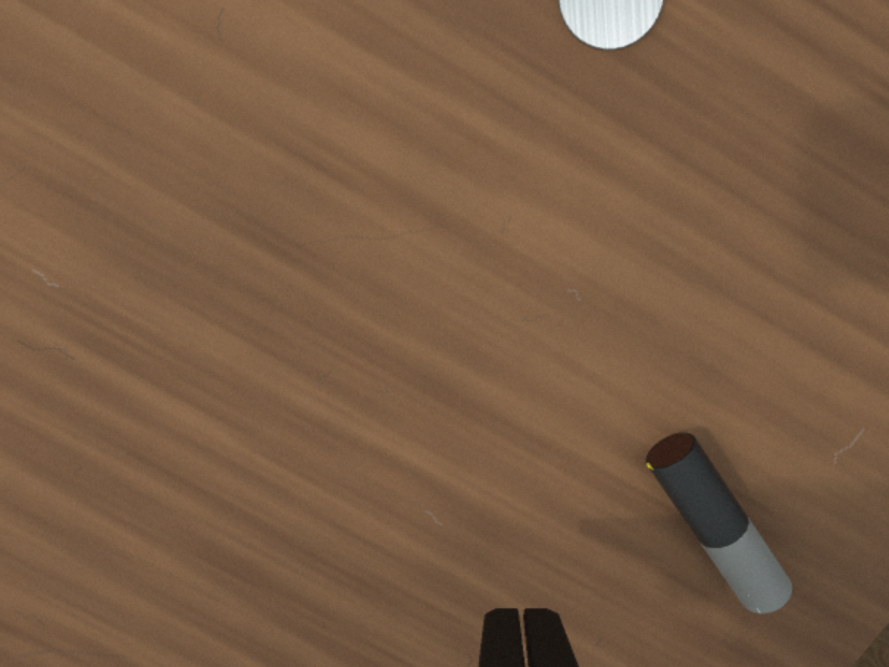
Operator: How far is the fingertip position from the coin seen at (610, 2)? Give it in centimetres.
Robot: approximately 14.0 cm
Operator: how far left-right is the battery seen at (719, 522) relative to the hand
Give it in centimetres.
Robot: 5.2 cm right
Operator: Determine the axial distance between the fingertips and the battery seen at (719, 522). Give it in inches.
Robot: approximately 1.0 in
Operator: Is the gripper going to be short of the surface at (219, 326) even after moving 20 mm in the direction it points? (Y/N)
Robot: Y
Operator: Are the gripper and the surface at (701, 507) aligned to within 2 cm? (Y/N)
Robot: N
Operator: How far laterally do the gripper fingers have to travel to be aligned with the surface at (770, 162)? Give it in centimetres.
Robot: 6.3 cm right
